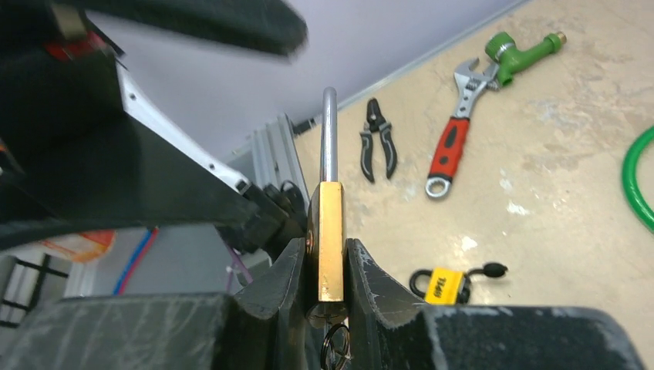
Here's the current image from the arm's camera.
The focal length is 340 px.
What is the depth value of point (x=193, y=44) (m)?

0.544

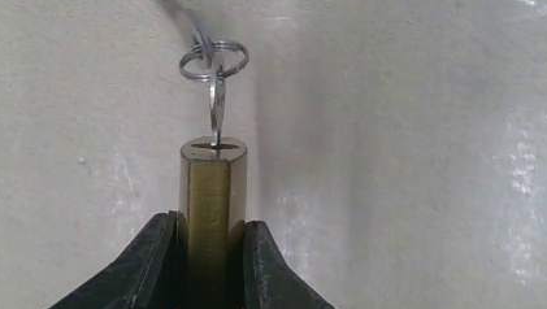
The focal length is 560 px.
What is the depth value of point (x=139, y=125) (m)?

0.199

